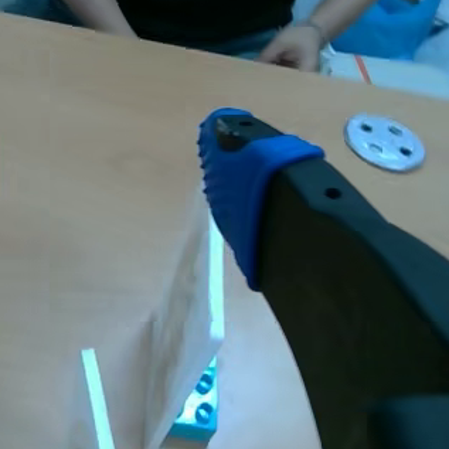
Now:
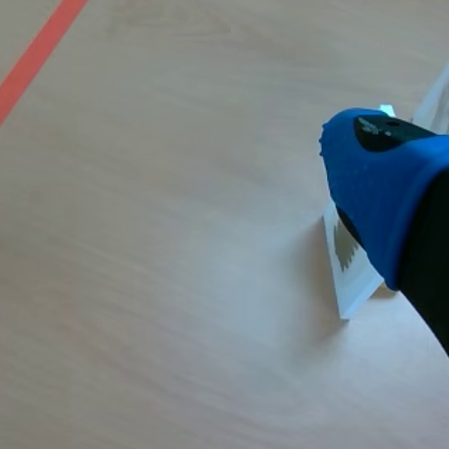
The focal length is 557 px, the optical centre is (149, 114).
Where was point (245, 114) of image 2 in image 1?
out of view
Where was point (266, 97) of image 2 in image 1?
[1, 305]
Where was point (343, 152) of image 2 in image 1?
on the gripper
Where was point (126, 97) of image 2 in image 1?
out of view
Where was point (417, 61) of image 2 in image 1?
[158, 244]
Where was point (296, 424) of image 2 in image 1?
out of view
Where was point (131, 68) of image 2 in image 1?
out of view
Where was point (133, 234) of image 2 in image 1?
out of view
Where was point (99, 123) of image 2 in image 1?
out of view
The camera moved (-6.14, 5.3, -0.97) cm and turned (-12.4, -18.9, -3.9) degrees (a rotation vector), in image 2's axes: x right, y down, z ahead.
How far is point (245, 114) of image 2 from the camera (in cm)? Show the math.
Match in image 1: out of view, so can't triangulate
Estimated depth ≈ 39.4 cm
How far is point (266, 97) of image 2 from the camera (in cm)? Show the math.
Match in image 1: (1, 305)
Lens distortion: small
With the camera's turn undone = (1, 305) rotated by (12.4, 18.9, 3.9) degrees = (183, 169)
Shift in x = 183 − 266 = -83 px
Pixels from centre = 183 − 149 = 34 px
Depth = (focal length × move right − pixels from centre × move ahead) ÷ shift = (557 × (-6.14) − 34 × (-0.97)) ÷ (-83) = (-3419.98 − (-32.98)) ÷ (-83) = -3387 ÷ (-83) = 40.8 cm
